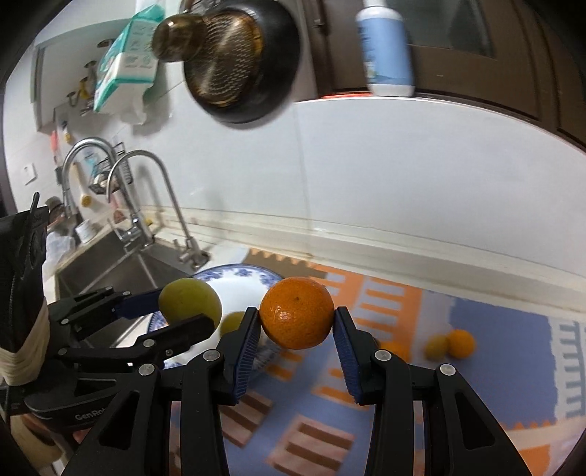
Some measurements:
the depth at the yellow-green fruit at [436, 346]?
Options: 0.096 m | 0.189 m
0.189 m
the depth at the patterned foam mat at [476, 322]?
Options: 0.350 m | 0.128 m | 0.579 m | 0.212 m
0.212 m
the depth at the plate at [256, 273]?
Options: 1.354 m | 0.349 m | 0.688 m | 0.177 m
0.349 m
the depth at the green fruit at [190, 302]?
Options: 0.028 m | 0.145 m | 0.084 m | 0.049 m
0.145 m
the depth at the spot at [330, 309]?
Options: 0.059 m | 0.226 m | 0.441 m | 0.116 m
0.116 m
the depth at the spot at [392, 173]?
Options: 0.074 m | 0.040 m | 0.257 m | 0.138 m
0.257 m
